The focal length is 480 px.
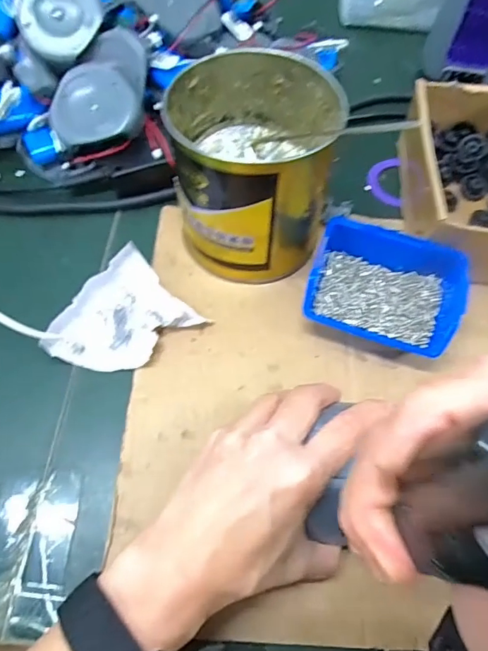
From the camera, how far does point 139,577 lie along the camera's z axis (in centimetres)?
22.3

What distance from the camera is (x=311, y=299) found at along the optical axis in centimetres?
36.1

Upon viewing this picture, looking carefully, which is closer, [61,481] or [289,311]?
[61,481]

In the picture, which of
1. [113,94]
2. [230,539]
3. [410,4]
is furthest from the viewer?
[410,4]

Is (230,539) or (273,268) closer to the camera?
(230,539)

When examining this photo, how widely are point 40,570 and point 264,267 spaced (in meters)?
0.26

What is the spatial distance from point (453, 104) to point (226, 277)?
261 mm

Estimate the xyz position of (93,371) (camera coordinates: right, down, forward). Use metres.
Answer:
(-0.113, 0.034, 0.360)

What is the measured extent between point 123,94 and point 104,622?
0.40m

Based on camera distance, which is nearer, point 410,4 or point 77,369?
point 77,369

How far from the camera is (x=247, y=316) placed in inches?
15.06

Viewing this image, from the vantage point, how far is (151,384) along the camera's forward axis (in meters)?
0.36

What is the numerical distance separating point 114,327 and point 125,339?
0.050ft

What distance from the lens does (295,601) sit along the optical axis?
0.967 ft

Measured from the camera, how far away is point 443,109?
1.436 feet

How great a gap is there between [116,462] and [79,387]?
0.06 meters

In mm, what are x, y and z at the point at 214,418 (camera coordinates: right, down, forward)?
(-21, 67, 346)

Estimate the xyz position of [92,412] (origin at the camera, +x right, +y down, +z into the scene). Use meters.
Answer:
(-0.110, 0.063, 0.347)

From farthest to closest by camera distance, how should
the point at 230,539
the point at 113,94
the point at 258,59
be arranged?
the point at 113,94 → the point at 258,59 → the point at 230,539

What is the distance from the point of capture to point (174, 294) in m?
0.39

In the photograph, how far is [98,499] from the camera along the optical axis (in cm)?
31.9

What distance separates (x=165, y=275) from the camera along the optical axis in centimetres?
39.9

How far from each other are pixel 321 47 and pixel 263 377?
356 mm
